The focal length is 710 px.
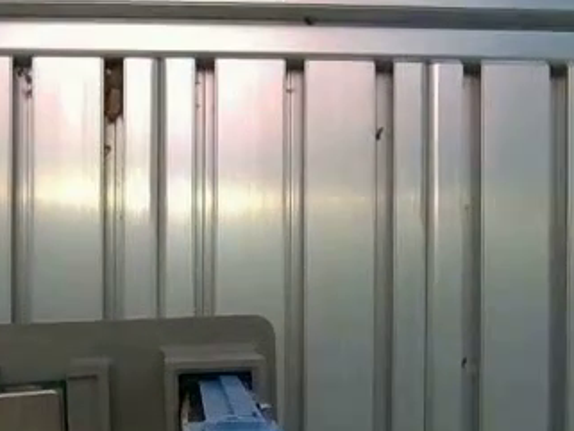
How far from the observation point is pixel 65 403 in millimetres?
282

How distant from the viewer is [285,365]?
309 millimetres

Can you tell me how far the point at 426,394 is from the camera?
1.047 ft

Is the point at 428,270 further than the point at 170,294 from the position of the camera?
Yes

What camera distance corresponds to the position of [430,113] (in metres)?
0.33

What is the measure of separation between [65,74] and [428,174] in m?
0.17

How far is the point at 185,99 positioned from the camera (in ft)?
1.04

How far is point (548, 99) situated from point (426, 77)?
0.06 m

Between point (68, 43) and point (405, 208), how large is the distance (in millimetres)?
165

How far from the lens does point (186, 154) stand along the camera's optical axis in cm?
31.3

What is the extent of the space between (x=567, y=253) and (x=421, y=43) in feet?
0.38

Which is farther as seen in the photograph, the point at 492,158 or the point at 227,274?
the point at 492,158

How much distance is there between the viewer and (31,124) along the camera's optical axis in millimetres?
307

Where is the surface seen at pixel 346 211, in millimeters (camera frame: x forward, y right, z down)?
(322, 26, -1)

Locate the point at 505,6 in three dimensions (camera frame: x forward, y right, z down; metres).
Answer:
(0.339, 0.096, -0.092)

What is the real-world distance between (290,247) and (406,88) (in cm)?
8.8

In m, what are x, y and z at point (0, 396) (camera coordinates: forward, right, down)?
(0.272, -0.116, 0.073)

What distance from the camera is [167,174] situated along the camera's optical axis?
311 mm

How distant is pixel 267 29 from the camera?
0.32 meters

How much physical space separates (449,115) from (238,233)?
0.11 metres
